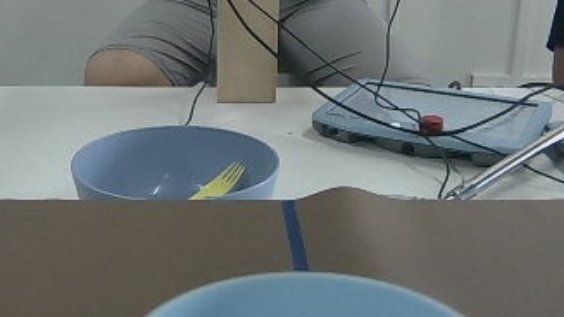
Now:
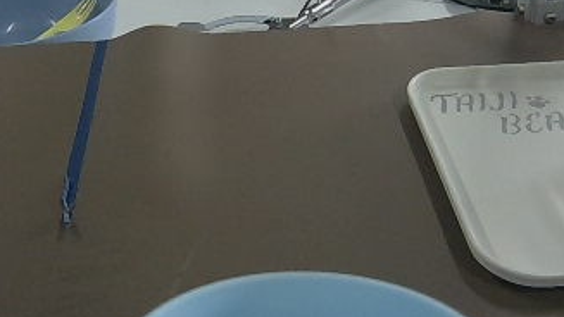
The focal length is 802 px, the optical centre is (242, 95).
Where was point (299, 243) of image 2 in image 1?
out of view
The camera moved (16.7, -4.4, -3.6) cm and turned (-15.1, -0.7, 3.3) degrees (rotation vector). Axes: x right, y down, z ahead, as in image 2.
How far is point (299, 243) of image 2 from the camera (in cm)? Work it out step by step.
Match in image 1: out of view, so can't triangulate
Depth by eye: about 47.3 cm
